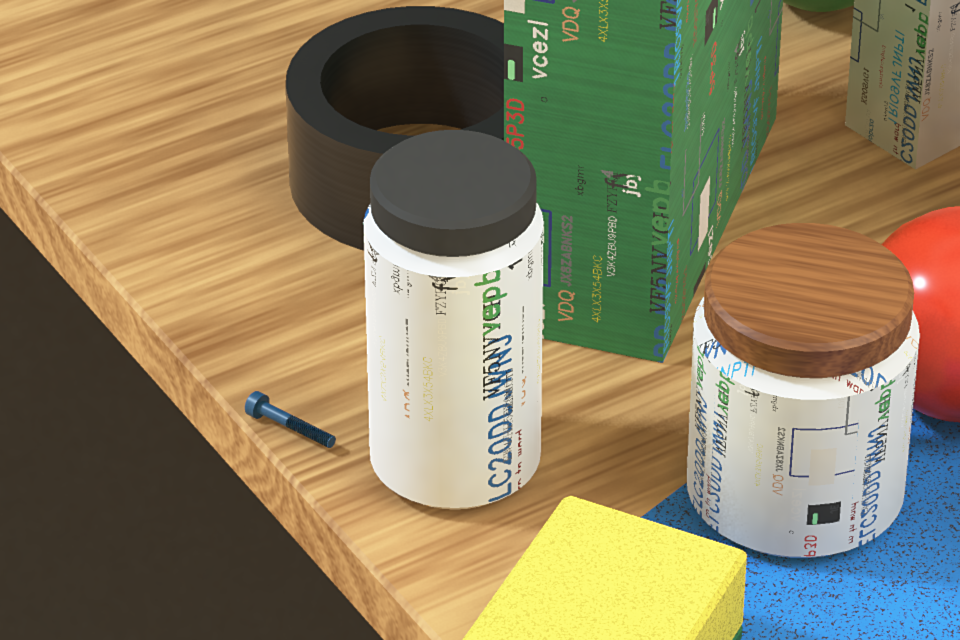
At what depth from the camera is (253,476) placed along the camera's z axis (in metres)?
1.312

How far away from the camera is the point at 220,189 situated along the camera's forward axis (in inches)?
55.86

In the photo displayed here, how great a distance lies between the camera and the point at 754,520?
4.049 ft

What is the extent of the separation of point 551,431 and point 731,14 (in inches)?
6.65

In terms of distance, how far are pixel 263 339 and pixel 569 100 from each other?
15.8cm

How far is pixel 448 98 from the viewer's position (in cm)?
144.4

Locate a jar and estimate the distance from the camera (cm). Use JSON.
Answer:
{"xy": [802, 390], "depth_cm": 119.6}

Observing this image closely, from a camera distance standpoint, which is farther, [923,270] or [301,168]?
[301,168]

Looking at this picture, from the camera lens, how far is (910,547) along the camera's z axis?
1.252 m

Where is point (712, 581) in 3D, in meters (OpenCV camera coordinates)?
(0.076, 0.086, 1.180)

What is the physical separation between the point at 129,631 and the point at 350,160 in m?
0.614

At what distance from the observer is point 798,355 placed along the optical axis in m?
1.189

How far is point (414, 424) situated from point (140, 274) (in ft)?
0.592

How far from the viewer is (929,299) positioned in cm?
126.1

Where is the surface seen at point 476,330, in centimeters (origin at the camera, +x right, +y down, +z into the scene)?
(-0.1, 0.4, 121.2)

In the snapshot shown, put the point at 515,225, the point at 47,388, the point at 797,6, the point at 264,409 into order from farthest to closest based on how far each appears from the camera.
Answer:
the point at 47,388 → the point at 797,6 → the point at 264,409 → the point at 515,225

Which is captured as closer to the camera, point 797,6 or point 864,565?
point 864,565

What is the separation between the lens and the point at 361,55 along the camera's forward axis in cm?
142.4
